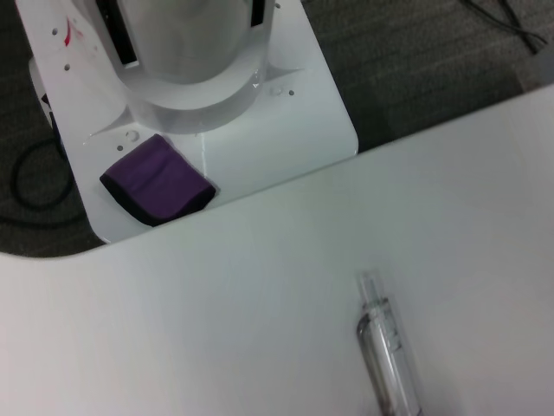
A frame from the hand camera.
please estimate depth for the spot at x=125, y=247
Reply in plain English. Looking through the camera, the spot at x=125, y=247 is about 0.212 metres away.
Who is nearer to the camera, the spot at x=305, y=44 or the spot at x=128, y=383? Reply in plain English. Of the spot at x=305, y=44 and the spot at x=128, y=383, the lower depth value goes to the spot at x=128, y=383.
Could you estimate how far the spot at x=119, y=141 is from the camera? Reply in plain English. The spot at x=119, y=141 is at a depth of 0.739 metres.
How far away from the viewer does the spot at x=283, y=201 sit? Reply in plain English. The camera sees the spot at x=283, y=201 at a depth of 0.222 metres.
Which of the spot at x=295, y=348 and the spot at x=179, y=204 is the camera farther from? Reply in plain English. Of the spot at x=295, y=348 and the spot at x=179, y=204, the one sitting further away is the spot at x=179, y=204.
